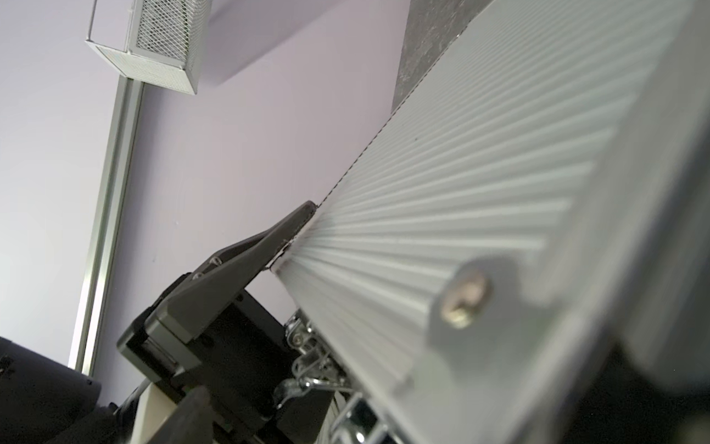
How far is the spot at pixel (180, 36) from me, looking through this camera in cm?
39.8 cm.
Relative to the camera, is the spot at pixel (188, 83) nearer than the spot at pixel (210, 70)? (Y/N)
Y.
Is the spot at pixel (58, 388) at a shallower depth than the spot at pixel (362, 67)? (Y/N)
Y.
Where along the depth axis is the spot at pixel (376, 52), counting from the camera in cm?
58.9 cm.
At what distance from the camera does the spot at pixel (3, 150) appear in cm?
48.0 cm.
